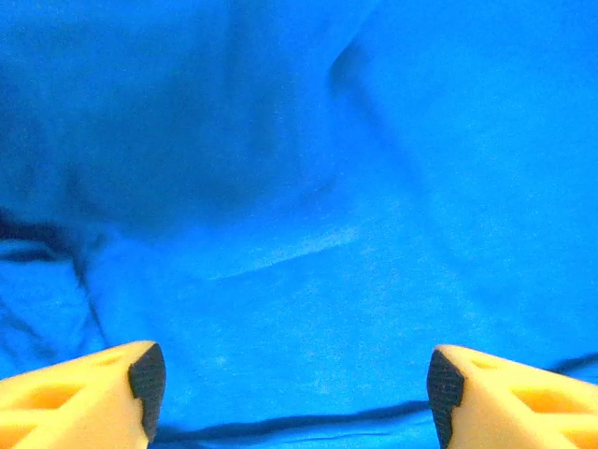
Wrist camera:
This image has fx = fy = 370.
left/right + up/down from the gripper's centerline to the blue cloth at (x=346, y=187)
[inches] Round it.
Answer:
right by 1 inch, up by 0 inches
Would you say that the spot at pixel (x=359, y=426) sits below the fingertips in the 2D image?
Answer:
yes
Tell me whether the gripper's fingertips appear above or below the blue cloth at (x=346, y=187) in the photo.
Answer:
below
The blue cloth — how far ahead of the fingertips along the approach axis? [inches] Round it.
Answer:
4 inches
